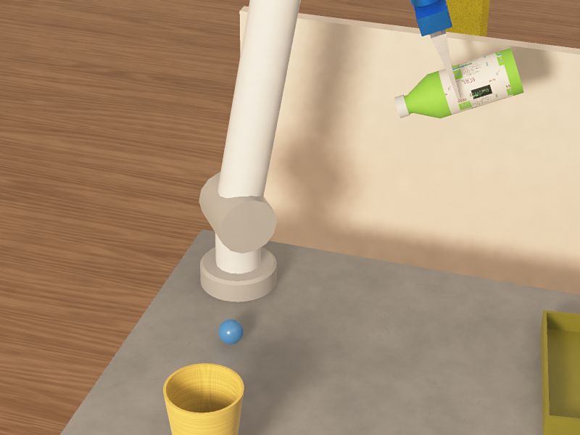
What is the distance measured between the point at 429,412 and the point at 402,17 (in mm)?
2973

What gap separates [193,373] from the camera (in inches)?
57.68

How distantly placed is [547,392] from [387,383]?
7.75 inches

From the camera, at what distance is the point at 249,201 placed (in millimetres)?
1688

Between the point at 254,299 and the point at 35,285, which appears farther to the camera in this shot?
the point at 35,285

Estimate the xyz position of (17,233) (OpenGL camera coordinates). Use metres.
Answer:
(-0.675, -0.040, -3.215)

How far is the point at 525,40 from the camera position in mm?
4240

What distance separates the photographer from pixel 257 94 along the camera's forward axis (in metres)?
1.63

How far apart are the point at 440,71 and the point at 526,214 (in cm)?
33.8

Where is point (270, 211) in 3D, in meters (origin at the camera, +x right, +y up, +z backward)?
(-0.025, 0.008, -1.709)

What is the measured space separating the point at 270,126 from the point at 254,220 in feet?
0.42

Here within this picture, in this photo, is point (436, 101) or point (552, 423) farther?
point (436, 101)

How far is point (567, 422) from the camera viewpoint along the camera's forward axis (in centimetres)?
151.8

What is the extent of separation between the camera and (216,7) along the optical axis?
4455mm

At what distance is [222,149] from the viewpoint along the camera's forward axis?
11.784 ft

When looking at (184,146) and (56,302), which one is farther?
(184,146)

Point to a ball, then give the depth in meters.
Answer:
(230, 331), 1.662 meters

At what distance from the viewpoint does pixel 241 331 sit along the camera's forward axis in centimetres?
166.9
